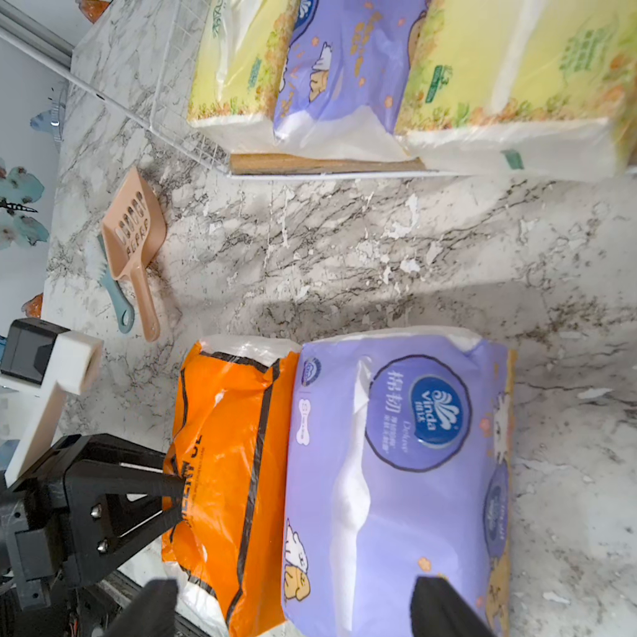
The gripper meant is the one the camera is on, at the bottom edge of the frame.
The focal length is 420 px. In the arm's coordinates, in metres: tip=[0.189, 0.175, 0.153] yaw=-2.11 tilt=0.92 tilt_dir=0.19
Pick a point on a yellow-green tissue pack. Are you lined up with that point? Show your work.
Yellow-green tissue pack: pixel (526, 94)
Spot straight below the gripper: (431, 546)
Gap right in the picture ≈ 0.043 m
Gap up in the picture ≈ 0.161 m
Picture right, in the arm's axes = (cos(yaw), sin(yaw)) = (cos(-2.11), sin(-2.11)) = (-0.513, -0.858)
Picture up, in the arm's axes = (-sin(yaw), cos(yaw)) = (0.858, -0.513)
Move = gap right × picture right + gap up × picture up = 0.043 × (-0.513, -0.858) + 0.161 × (0.858, -0.513) = (0.116, -0.119) m
Target = tip + move = (0.189, 0.175) + (0.116, -0.119) = (0.305, 0.056) m
Length of the move = √(0.116² + (-0.119)²) = 0.166 m
Lined up (within 0.02 m)? 0.166 ≥ 0.02, so no
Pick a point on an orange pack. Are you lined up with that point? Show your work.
Orange pack: pixel (228, 453)
Spot straight below the gripper: (431, 546)
Gap right in the picture ≈ -0.105 m
Gap up in the picture ≈ 0.031 m
Picture right, in the arm's axes = (cos(yaw), sin(yaw)) = (cos(-2.11), sin(-2.11)) = (-0.513, -0.858)
Picture up, in the arm's axes = (-sin(yaw), cos(yaw)) = (0.858, -0.513)
Move = gap right × picture right + gap up × picture up = -0.105 × (-0.513, -0.858) + 0.031 × (0.858, -0.513) = (0.080, 0.074) m
Target = tip + move = (0.189, 0.175) + (0.080, 0.074) = (0.269, 0.249) m
Length of the move = √(0.080² + 0.074²) = 0.109 m
Lined up (within 0.02 m)? 0.109 ≥ 0.02, so no
